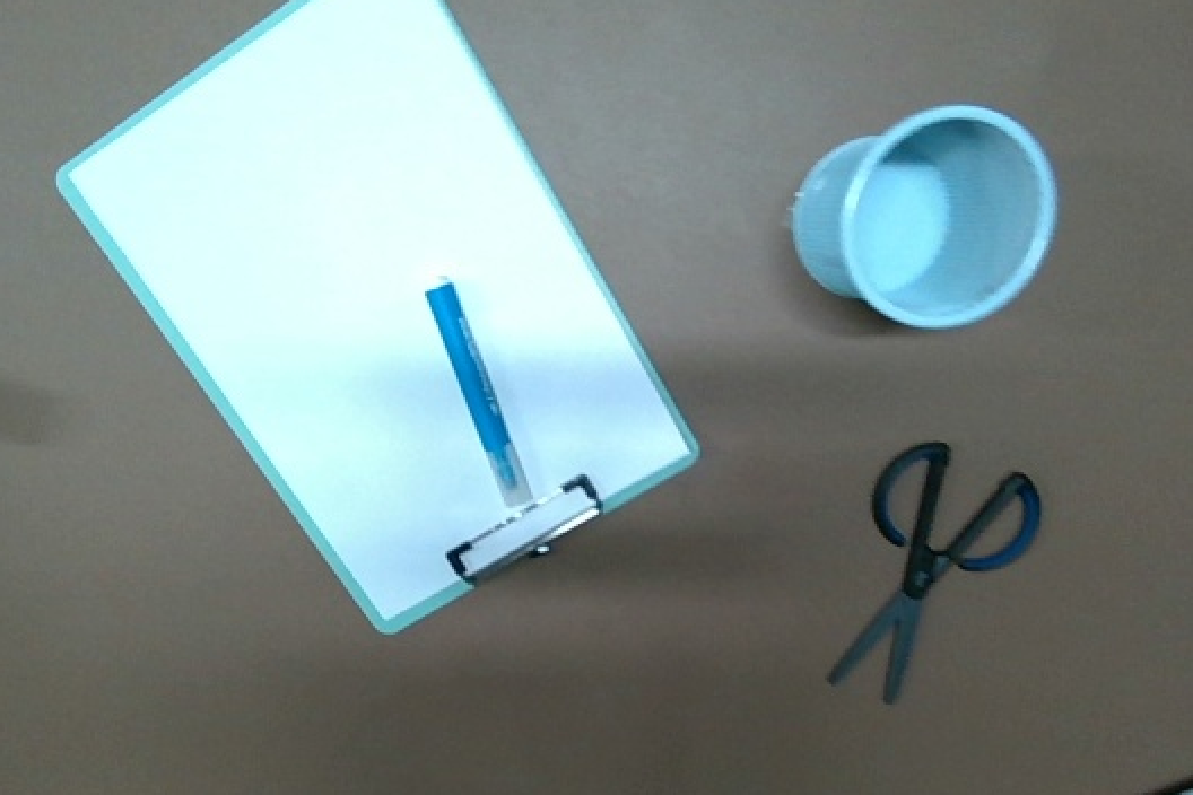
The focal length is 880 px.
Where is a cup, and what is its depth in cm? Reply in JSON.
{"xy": [922, 220], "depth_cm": 45.3}
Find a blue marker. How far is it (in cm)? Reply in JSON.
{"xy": [471, 373], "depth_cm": 47.4}
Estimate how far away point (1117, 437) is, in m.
0.49
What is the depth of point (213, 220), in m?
0.46
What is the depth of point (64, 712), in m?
0.55
